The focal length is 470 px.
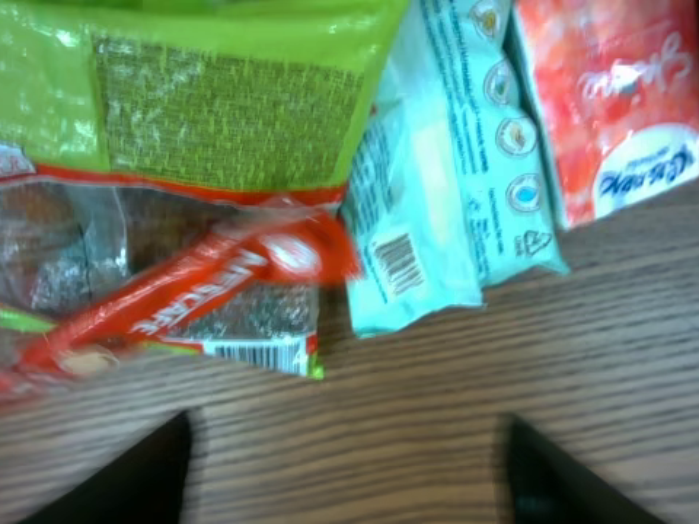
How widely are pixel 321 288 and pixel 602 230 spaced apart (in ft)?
0.373

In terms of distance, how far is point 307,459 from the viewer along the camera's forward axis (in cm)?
22.9

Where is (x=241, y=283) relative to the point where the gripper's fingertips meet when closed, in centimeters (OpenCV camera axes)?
(-3.5, -2.8, 6.0)

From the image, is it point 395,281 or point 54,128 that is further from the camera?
point 395,281

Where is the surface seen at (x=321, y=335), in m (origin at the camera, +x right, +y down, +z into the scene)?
(-0.012, 0.032, 0.204)

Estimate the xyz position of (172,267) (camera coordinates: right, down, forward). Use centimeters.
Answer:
(-5.5, 0.2, 14.5)

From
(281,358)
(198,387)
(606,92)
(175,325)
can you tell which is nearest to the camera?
(606,92)

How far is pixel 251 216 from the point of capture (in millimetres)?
142

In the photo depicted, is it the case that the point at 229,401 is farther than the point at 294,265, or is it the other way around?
the point at 229,401

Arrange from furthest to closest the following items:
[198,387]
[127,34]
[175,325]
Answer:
1. [198,387]
2. [175,325]
3. [127,34]

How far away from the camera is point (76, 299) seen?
0.157m

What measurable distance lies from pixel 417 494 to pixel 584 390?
9.6 centimetres

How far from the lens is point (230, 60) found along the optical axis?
10.4 centimetres

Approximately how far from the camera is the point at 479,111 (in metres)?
0.135

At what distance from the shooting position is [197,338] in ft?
0.579

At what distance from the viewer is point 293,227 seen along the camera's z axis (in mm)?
147

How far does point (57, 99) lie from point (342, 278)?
10.3 cm

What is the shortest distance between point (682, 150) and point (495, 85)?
0.063m

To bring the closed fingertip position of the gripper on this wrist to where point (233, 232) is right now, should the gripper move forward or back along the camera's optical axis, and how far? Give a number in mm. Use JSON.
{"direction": "forward", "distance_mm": 48}

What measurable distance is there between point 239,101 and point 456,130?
6.4cm

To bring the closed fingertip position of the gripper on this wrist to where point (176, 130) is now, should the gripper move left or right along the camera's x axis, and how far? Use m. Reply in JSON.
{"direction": "left", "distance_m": 0.042}

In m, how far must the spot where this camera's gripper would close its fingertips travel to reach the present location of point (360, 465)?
0.150

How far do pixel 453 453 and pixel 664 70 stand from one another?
0.178 meters

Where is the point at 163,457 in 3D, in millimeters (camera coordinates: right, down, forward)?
(-30, 31, 75)

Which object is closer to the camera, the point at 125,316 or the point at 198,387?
the point at 125,316

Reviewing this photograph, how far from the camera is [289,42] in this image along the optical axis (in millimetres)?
104

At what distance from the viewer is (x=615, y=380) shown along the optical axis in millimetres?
210
